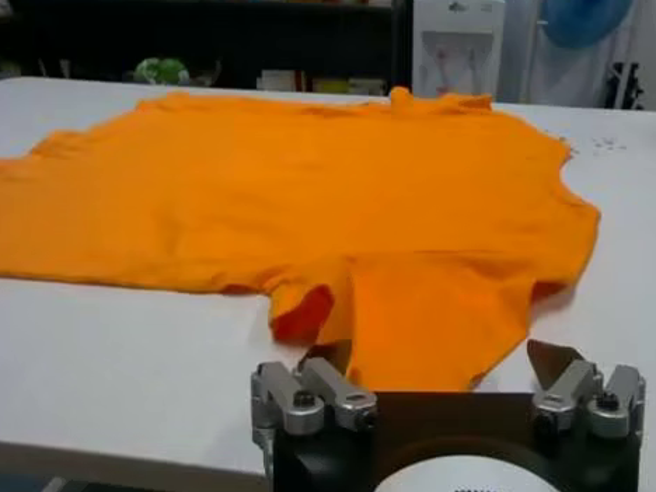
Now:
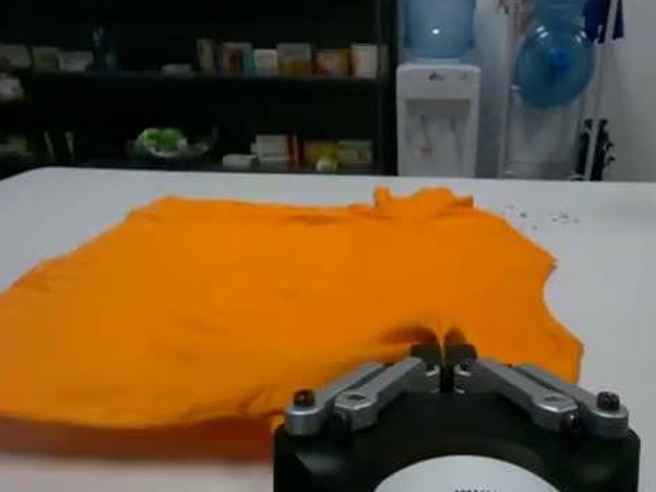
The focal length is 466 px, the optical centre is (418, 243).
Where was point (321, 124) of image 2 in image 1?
[331, 59]
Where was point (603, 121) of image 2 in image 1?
[634, 65]
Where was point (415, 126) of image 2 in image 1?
[432, 62]
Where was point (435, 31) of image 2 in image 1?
out of view
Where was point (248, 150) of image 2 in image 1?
[254, 86]
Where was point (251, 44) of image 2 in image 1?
out of view
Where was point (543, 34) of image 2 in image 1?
out of view
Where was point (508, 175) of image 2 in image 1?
hidden
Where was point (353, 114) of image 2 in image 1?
[366, 49]
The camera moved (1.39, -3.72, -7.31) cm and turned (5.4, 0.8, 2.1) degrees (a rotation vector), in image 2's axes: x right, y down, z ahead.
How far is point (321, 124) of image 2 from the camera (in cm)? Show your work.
In image 1: (331, 59)
Lens distortion: small
Without the rotation = (331, 59) rotated by (-5.4, -0.8, -2.1) degrees = (321, 111)
Disparity in y = 111 - 124 = -13 px
Pixels from centre = 111 - 243 = -132 px
Depth = (focal length * move down - pixels from centre * move ahead) / disparity = (466 * (-3.72) - (-132) * (-7.31)) / (-13) = (-1733.52 - 964.92) / (-13) = -2698.44 / (-13) = 207.6 cm
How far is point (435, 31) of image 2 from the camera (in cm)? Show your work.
In image 1: out of view, so can't triangulate
Depth ≈ 160.7 cm
